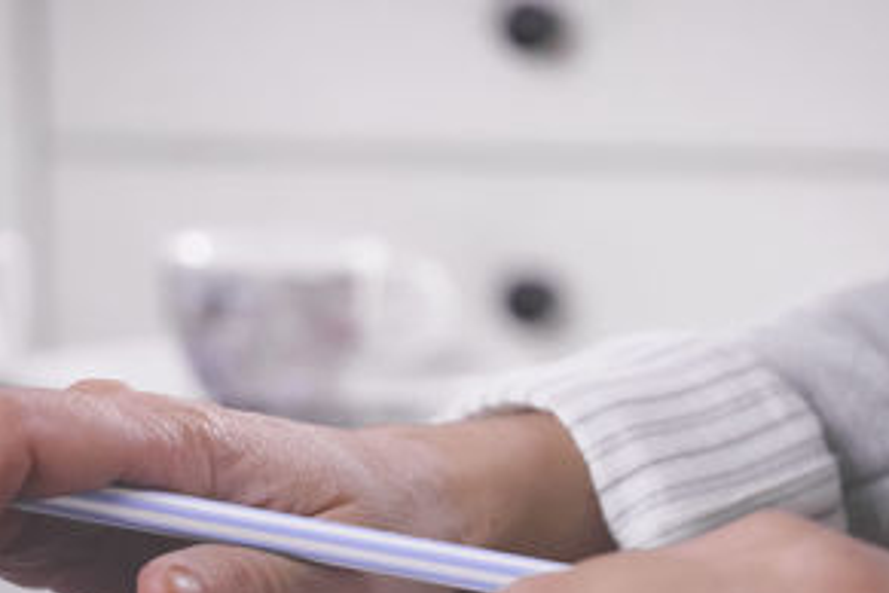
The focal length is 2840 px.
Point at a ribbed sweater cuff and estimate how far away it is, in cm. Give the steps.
Location: (679, 435)
Edge pixels: (478, 386), (838, 478)
Size in pixels = sqrt((838 - 478)**2 + (478 - 386)**2) = 372 px
Physical size ~ 8.2 cm
Distance = focal length * physical size / size in pixels = 2840 * 8.2 / 372 = 62.6 cm
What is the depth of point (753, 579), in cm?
47.1
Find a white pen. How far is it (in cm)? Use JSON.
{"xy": [111, 502], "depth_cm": 51.0}
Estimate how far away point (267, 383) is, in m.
0.999
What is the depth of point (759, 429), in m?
0.630
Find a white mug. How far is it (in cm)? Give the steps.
Location: (307, 319)
Edge pixels: (166, 301), (453, 337)
Size in pixels = sqrt((453 - 166)**2 + (337 - 301)**2) = 289 px
Physical size ~ 10.2 cm
Distance = focal length * physical size / size in pixels = 2840 * 10.2 / 289 = 100.2 cm
